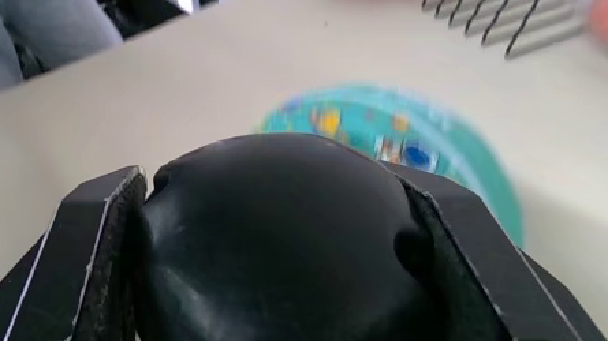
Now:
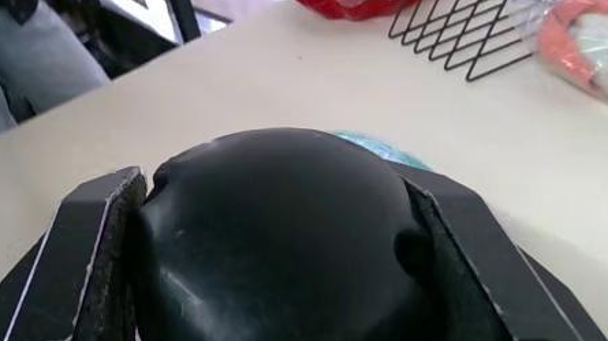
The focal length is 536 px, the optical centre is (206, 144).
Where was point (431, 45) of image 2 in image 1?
[467, 18]
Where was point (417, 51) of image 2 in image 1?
[452, 23]
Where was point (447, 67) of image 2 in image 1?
[485, 41]
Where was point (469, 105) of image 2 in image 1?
[508, 80]
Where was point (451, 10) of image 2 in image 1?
out of view
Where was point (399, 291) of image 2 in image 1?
on the gripper
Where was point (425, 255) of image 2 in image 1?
on the gripper
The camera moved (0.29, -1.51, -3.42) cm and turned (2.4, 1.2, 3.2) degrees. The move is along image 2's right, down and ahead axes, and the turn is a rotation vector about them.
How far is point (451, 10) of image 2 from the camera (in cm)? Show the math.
In image 1: out of view, so can't triangulate
Depth by eye ≈ 69.3 cm
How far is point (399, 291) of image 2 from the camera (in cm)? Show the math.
In image 1: it moves with the camera, so can't triangulate
Depth by eye ≈ 6.6 cm
